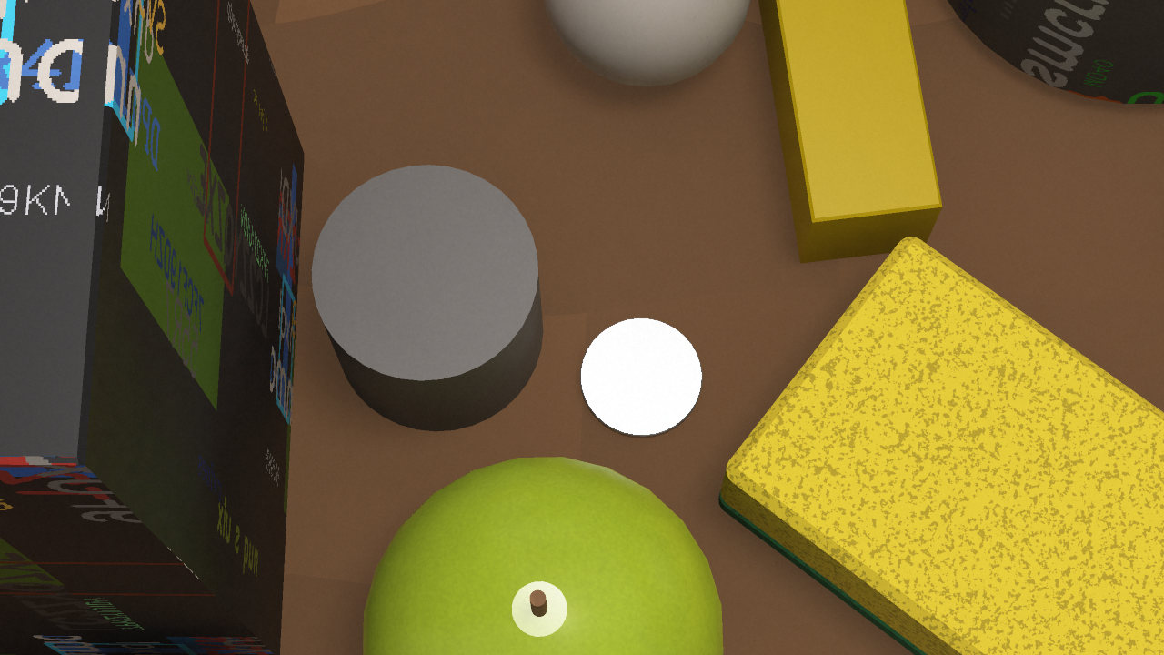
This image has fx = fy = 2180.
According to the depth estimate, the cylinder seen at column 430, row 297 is 37.6 centimetres from the camera.
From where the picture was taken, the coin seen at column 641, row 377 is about 40.7 centimetres away.
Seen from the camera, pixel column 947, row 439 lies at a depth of 37.7 centimetres.
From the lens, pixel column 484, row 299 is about 37.6 centimetres away.
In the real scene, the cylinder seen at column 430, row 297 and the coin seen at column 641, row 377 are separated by 5.1 centimetres, point to point.
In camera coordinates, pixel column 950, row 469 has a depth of 37.6 centimetres.
